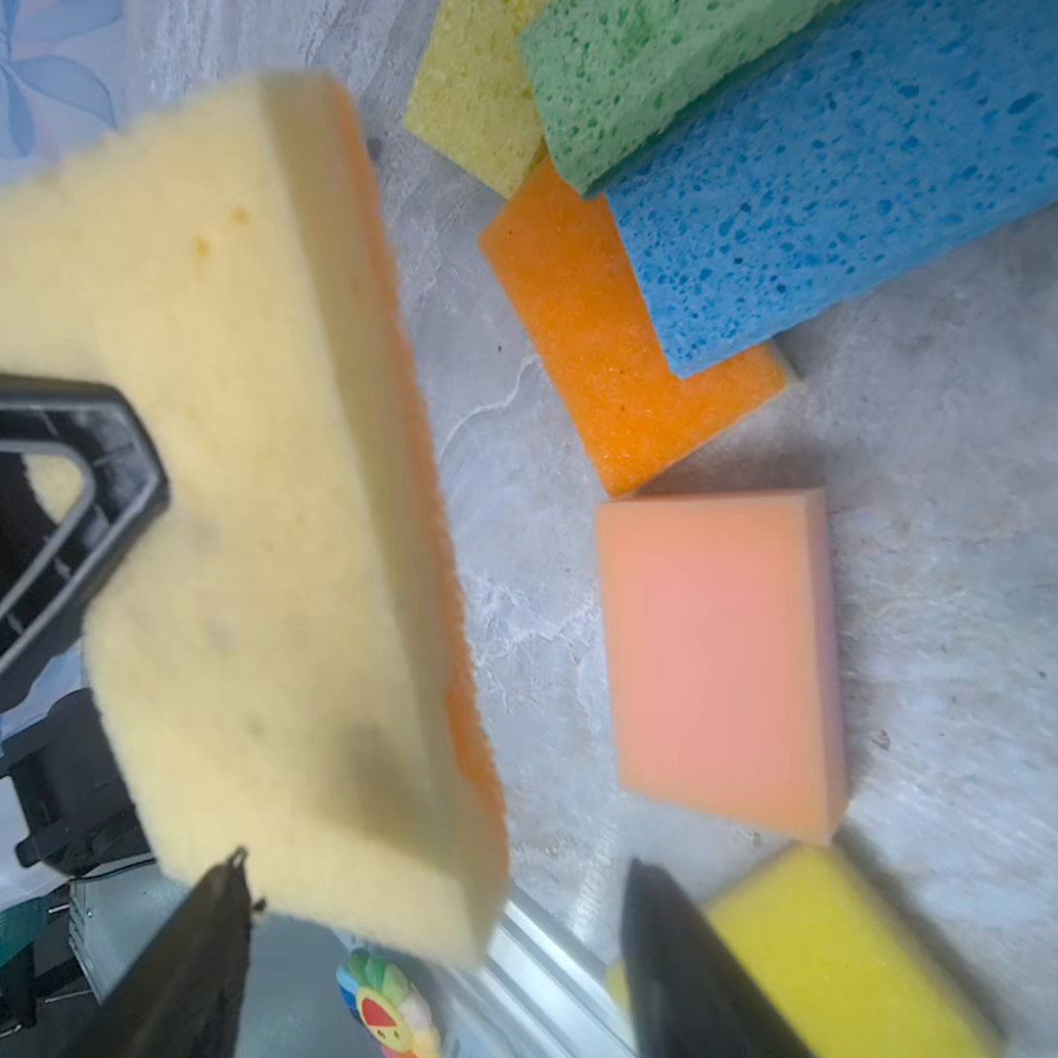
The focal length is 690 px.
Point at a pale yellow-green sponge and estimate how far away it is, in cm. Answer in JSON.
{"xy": [857, 985], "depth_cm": 21.7}
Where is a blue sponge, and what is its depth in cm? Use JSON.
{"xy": [993, 79], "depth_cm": 16.8}
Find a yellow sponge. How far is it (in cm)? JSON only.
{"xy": [182, 270], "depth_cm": 8.4}
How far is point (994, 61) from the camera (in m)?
0.17
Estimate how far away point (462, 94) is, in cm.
28.2
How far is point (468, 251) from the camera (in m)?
0.31
